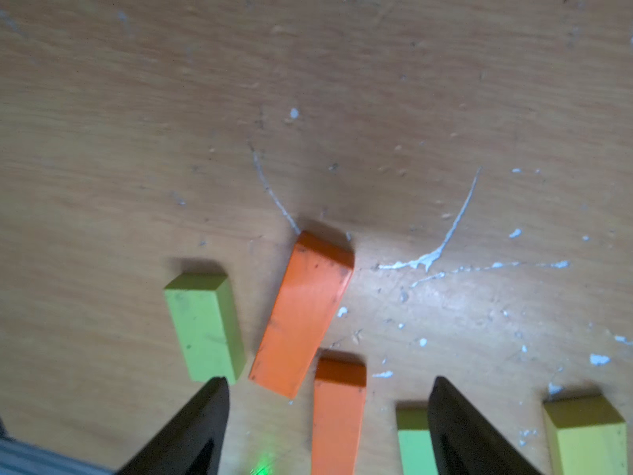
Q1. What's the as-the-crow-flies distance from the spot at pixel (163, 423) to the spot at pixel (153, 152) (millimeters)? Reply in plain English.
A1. Measured in 3D, the distance from the spot at pixel (163, 423) to the spot at pixel (153, 152) is 195 millimetres.

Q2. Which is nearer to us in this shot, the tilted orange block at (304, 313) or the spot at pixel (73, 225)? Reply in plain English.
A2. Between the tilted orange block at (304, 313) and the spot at pixel (73, 225), the one more in the foreground is the tilted orange block at (304, 313).

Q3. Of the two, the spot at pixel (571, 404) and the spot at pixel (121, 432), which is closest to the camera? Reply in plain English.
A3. When the spot at pixel (571, 404) and the spot at pixel (121, 432) are compared by distance to the camera, the closer is the spot at pixel (571, 404).

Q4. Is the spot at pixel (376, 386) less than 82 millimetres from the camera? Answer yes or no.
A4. No.

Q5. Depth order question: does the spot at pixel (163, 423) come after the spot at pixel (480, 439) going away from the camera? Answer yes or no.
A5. Yes.

